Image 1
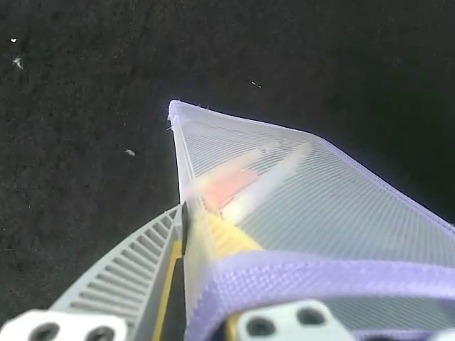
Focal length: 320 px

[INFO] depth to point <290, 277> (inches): 3.4
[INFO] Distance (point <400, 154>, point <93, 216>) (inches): 10.9
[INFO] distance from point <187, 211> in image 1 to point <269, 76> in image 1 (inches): 7.1
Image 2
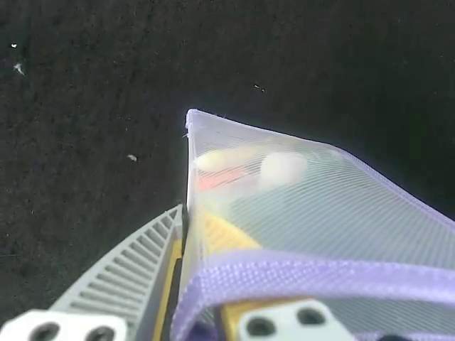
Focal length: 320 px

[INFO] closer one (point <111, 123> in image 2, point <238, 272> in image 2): point <238, 272> in image 2
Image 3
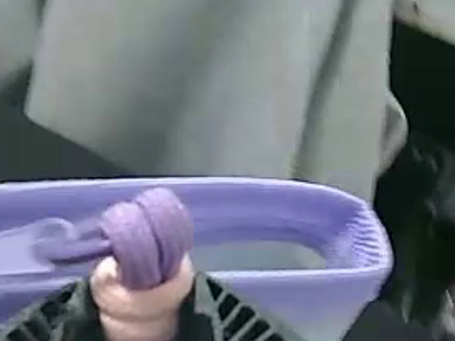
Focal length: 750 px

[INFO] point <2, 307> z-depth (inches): 5.8
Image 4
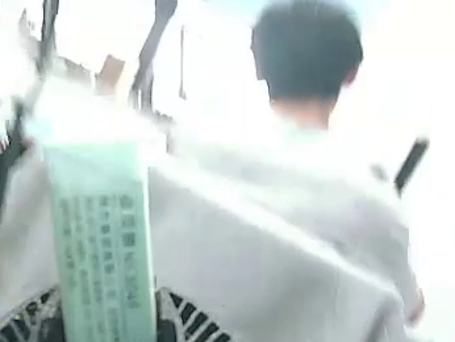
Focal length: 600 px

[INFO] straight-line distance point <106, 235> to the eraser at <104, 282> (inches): 0.4
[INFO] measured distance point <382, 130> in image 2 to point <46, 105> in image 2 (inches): 10.9
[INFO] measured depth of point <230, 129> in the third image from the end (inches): 10.3
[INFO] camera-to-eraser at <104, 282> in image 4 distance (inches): 4.4
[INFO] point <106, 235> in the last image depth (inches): 4.3
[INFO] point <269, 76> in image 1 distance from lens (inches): 10.9
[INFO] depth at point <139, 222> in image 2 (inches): 10.8
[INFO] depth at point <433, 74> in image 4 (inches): 79.2
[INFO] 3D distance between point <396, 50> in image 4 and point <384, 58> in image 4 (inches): 1.7
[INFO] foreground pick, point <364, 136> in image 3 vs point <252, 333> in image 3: point <252, 333> in image 3
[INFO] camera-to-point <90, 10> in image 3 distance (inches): 25.8
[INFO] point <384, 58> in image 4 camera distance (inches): 81.7
